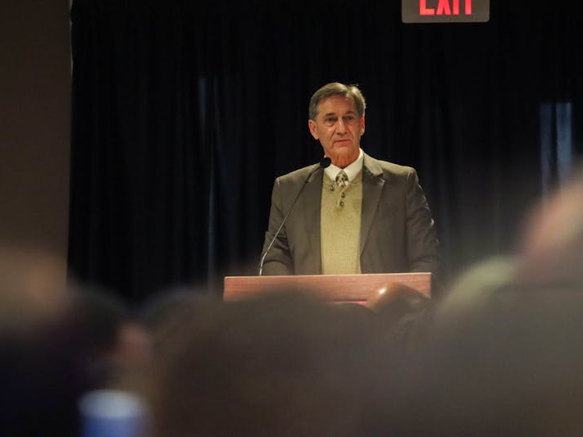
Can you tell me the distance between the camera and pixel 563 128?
341 inches

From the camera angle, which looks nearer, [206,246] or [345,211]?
[345,211]

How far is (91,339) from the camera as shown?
73cm

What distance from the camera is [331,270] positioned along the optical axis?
584 cm

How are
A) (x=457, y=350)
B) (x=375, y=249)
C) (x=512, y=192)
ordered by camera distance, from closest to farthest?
(x=457, y=350) → (x=375, y=249) → (x=512, y=192)

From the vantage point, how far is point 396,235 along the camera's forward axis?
5.79 meters

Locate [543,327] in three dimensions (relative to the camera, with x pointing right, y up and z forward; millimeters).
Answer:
(110, -48, 684)

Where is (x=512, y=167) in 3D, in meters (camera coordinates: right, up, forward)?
(1.21, 0.28, 8.60)

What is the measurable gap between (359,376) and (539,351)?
9cm

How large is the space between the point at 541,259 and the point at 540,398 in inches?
8.7

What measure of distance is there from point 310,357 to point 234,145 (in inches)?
325

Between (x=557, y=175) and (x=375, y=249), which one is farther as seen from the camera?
(x=557, y=175)

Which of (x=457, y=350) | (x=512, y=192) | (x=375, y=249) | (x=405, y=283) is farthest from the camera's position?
(x=512, y=192)

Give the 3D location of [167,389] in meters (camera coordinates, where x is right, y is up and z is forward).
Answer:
(-0.06, -0.08, 0.73)

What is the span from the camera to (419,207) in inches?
232

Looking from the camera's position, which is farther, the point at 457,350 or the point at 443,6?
the point at 443,6

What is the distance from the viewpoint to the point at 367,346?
754 mm

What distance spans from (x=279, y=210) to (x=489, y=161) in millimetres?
2813

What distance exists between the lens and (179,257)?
8.90 metres

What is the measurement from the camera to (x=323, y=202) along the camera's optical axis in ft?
19.6

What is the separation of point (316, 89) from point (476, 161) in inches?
39.4

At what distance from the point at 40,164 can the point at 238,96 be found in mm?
1221

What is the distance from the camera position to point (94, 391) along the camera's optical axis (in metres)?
0.74
